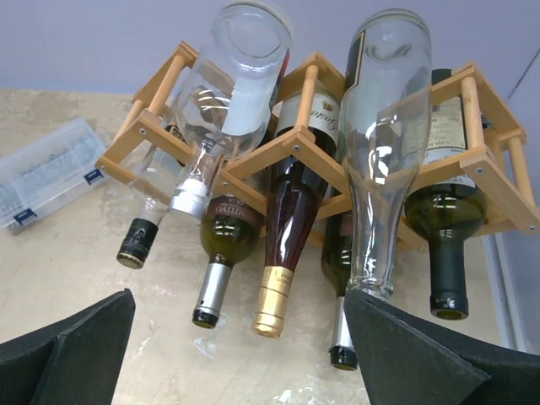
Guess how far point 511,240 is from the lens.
Approximately 546 mm.

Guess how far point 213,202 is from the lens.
Approximately 446 mm.

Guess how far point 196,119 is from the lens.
Approximately 340 mm.

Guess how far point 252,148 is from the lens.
Approximately 367 mm.

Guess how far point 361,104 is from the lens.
Approximately 331 mm.

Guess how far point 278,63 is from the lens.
Approximately 379 mm.

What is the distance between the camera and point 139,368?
Estimated at 443 mm.

